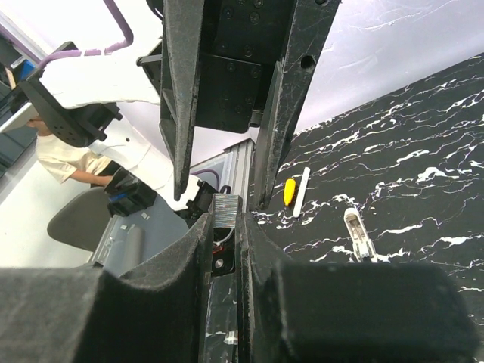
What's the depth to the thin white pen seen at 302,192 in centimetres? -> Depth: 61.0 centimeters.
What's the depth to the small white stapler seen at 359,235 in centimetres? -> Depth: 44.6 centimeters.
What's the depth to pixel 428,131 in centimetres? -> Depth: 54.0 centimeters.
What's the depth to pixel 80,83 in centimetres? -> Depth: 36.0 centimeters.
